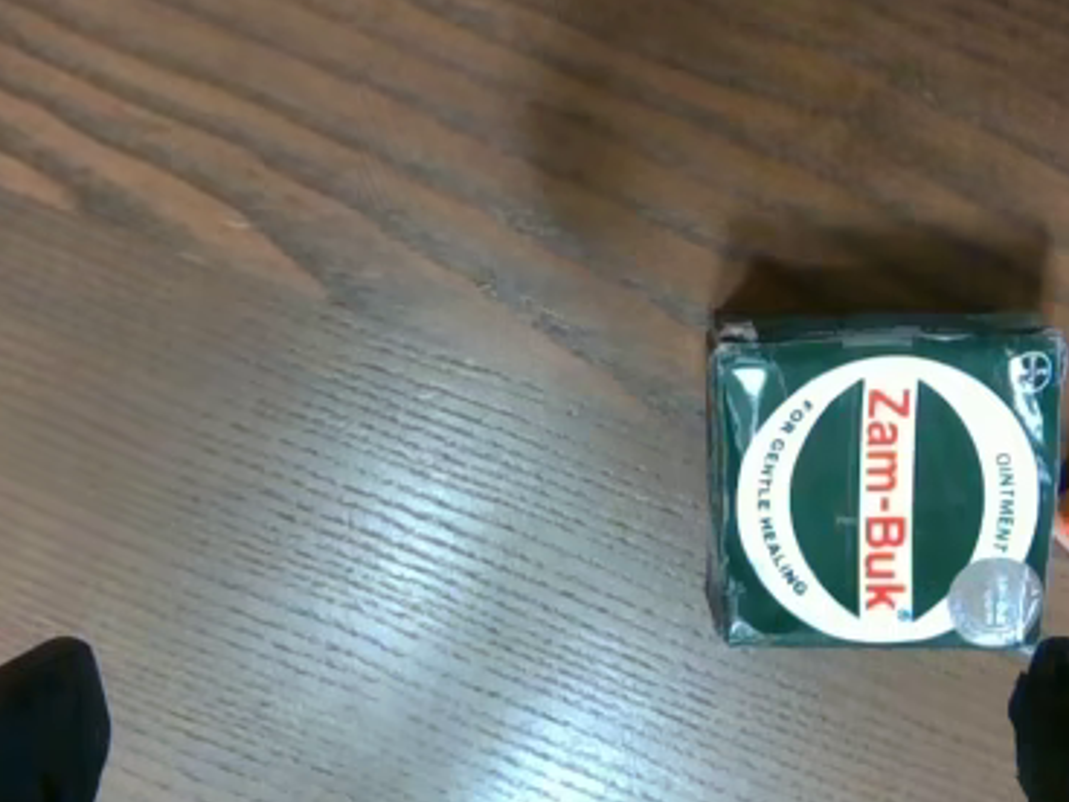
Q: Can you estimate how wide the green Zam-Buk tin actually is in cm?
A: 6.1 cm
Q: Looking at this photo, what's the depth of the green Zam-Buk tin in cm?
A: 17.2 cm
